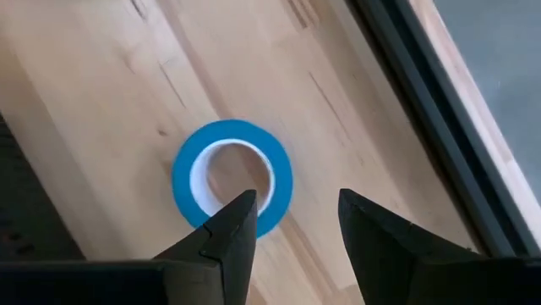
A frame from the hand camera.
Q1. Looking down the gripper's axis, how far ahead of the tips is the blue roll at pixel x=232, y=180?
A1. Approximately 46 millimetres

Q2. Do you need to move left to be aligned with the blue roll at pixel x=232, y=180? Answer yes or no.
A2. Yes

